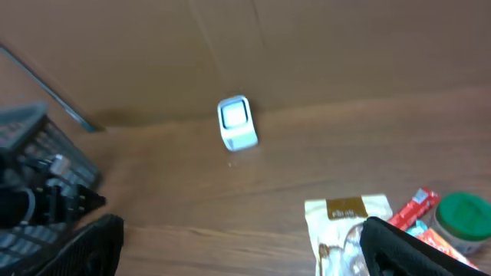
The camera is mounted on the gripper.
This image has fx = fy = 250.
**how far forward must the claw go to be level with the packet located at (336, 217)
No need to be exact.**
29 cm

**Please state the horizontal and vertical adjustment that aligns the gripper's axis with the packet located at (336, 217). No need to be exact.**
right by 17 cm, then down by 26 cm

